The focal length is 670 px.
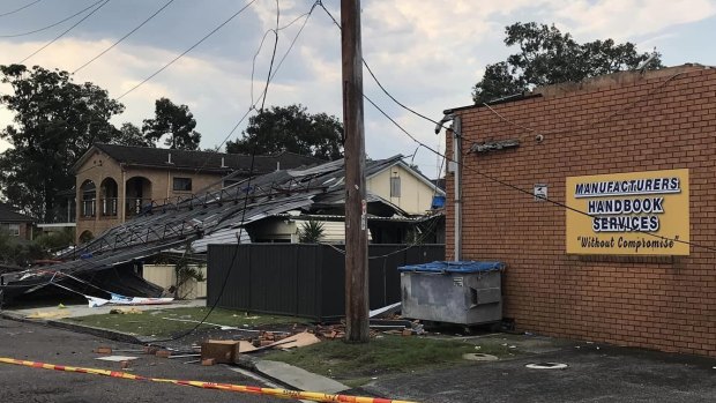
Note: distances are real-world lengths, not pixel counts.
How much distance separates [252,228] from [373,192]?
33.5 ft

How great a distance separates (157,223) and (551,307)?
2318cm

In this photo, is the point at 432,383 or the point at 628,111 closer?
the point at 432,383

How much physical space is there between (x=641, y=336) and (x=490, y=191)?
3648 millimetres

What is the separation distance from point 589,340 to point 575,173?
2.67 metres

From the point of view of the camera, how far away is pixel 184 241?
2462cm

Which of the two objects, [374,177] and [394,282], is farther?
[374,177]

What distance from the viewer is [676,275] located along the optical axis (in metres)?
9.71

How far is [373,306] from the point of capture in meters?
15.6

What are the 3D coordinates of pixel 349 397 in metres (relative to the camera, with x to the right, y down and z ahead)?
(-0.09, 2.10, 7.23)

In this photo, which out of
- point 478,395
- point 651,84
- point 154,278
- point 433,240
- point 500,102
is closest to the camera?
point 478,395

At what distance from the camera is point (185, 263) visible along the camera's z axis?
23.2 m

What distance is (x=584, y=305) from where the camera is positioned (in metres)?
10.8

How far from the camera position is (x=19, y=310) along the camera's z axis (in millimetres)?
20219

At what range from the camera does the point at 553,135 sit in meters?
11.3

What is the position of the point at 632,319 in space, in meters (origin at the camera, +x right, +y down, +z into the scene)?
(4.14, 1.78, 10.17)

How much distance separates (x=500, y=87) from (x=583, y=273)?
5056cm

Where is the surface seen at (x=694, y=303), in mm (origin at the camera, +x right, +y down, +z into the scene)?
(4737, 1430, 9484)

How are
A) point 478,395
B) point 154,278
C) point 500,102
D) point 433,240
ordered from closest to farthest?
point 478,395 < point 500,102 < point 154,278 < point 433,240

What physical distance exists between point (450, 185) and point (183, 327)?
6.37 m

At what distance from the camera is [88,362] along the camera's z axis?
1066 cm

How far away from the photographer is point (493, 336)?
11406 millimetres
